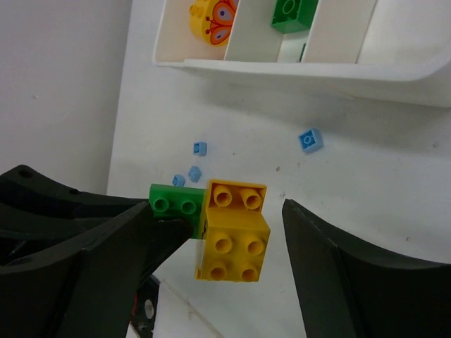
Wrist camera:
If the yellow square lego seen at (235, 235) and the small light-blue brick seen at (311, 139) are sorted by x with reverse=True, which ends up last, the small light-blue brick seen at (311, 139) or the yellow square lego seen at (235, 235)?
Options: the small light-blue brick | the yellow square lego

the yellow square lego

With x increasing rightward, is the step dx from the image centre to the white three-compartment tray seen at (379, 49) positive?
Options: yes | no

yes

If the small light-blue brick seen at (311, 139) and the green brick seen at (170, 201) swapped places, would the small light-blue brick seen at (311, 139) end up farther left in the picture?
Options: yes | no

yes

Would a small pan to the right move the white three-compartment tray seen at (379, 49) closer to the edge of the picture?
Options: yes | no

no

